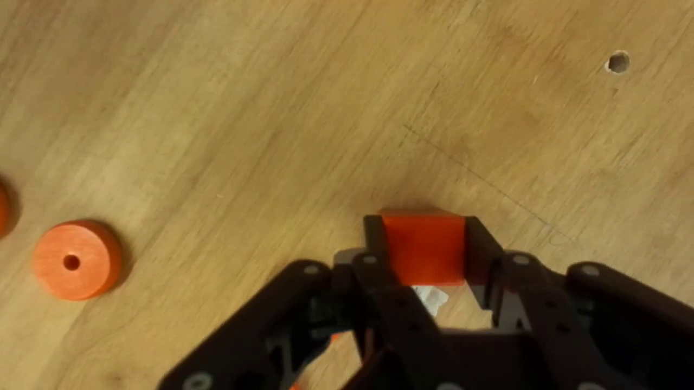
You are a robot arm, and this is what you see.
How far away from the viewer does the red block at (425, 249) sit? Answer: 16 centimeters
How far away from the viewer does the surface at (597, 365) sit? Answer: 8 centimeters
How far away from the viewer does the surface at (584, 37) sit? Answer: 18 centimeters
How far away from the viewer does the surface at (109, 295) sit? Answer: 19 centimeters
